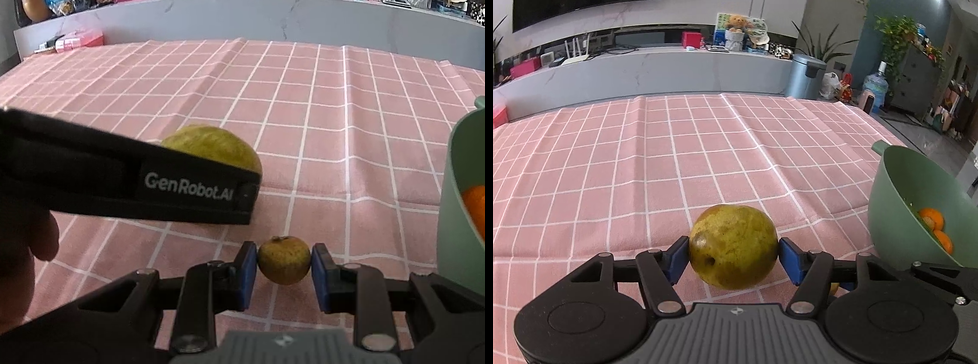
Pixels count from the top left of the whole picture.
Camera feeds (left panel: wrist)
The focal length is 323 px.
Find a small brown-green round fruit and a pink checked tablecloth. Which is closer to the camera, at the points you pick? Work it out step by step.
Small brown-green round fruit: pixel (284, 260), depth ≈ 13.8 cm
Pink checked tablecloth: pixel (333, 142), depth ≈ 27.8 cm
Comparison: 13.8 < 27.8
Answer: small brown-green round fruit
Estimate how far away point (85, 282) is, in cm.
16.3
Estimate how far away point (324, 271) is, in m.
0.11
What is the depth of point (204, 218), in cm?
10.9
